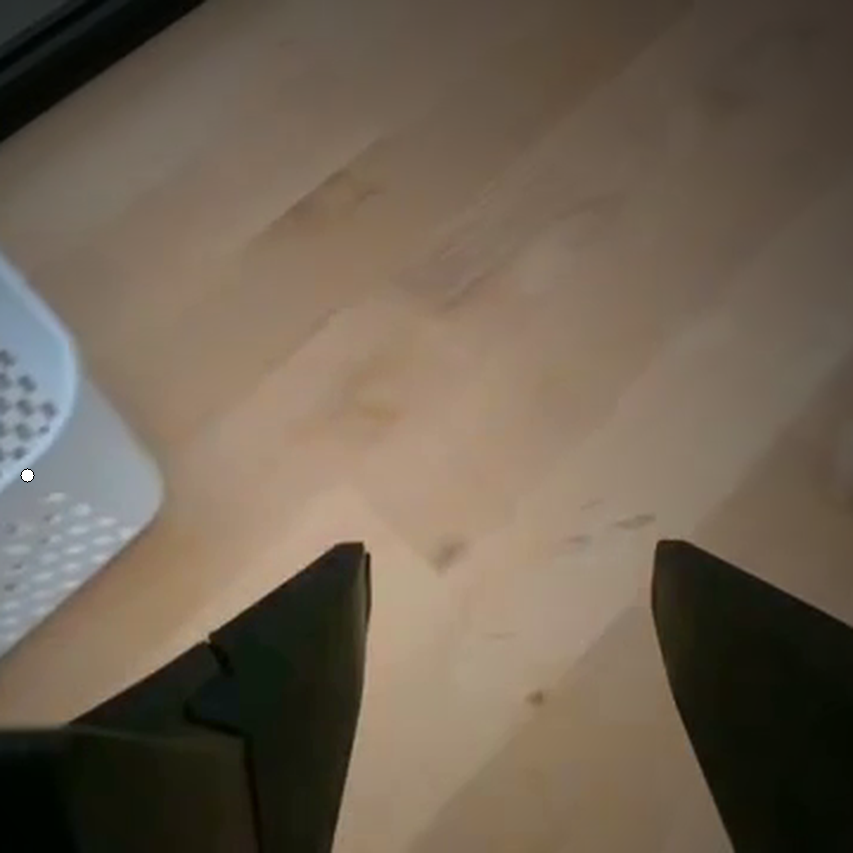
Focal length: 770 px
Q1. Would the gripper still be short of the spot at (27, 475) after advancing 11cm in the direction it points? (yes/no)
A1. No

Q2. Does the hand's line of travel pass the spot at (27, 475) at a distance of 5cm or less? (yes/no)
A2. No

